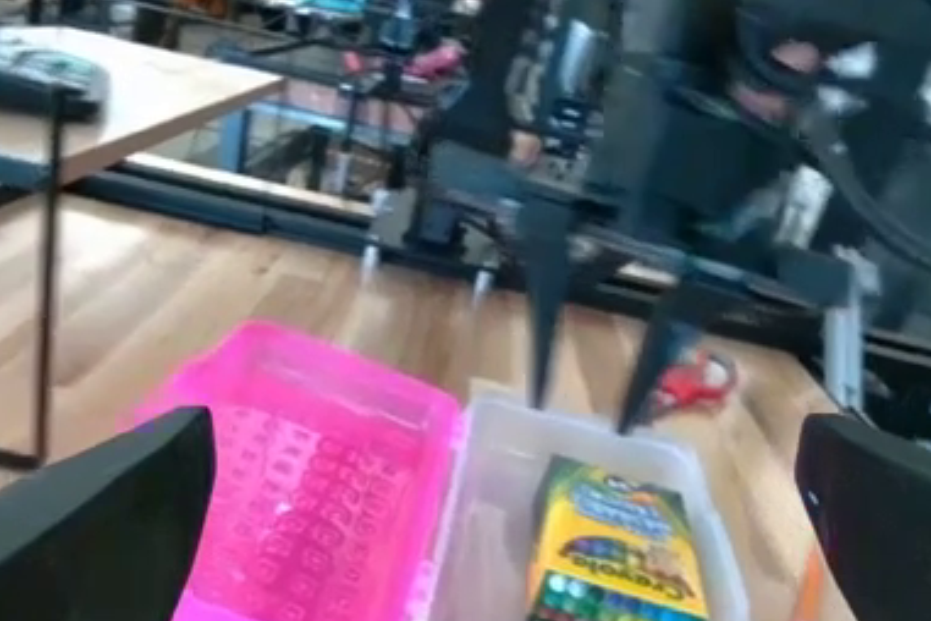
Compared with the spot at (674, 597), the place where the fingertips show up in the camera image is higher.
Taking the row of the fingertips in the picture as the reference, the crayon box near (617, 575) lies below it.
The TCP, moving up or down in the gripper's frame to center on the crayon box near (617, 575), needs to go 6.5 inches down.
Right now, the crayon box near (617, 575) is 9.9 inches from the gripper tips.
